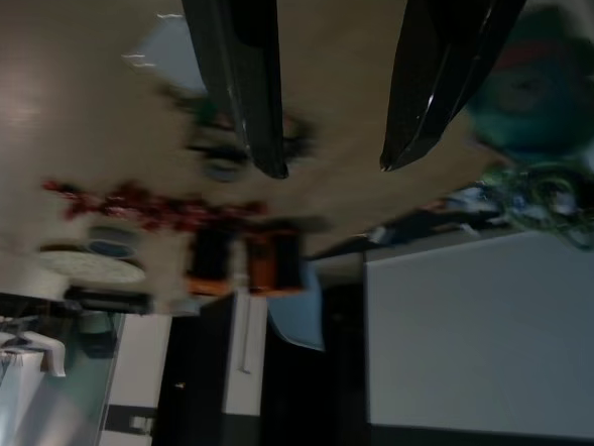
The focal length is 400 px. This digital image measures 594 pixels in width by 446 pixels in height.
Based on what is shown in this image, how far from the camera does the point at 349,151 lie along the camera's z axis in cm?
39.6

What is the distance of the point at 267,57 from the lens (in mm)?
68

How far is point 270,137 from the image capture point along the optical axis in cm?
8.6

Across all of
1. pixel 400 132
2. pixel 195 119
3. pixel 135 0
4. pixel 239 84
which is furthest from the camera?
pixel 195 119

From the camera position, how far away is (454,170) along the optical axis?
419mm

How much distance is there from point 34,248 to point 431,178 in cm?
67.1

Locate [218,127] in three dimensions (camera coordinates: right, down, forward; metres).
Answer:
(-0.068, -0.084, 0.358)

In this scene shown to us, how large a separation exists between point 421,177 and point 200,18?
40.0 cm

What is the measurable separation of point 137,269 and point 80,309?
32.9cm

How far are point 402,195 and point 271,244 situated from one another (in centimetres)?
18.6

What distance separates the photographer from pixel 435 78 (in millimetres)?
72

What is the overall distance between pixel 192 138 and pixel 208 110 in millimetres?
62

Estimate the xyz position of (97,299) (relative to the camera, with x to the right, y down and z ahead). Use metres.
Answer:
(-0.468, 0.179, 0.953)

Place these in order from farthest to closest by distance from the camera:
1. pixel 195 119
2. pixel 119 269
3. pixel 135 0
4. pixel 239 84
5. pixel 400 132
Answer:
pixel 119 269 > pixel 195 119 > pixel 135 0 > pixel 400 132 > pixel 239 84

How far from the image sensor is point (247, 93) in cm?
7.3

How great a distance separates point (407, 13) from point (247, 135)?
0.138ft

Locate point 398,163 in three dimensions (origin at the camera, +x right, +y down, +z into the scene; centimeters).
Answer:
(2.6, -1.5, 10.3)

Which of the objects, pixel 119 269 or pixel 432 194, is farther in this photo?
pixel 119 269

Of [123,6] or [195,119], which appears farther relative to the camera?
[195,119]

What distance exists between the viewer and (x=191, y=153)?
412mm

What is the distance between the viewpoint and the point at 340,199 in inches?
19.38

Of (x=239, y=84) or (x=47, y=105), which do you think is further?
(x=47, y=105)

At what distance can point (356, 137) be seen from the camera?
0.374 m
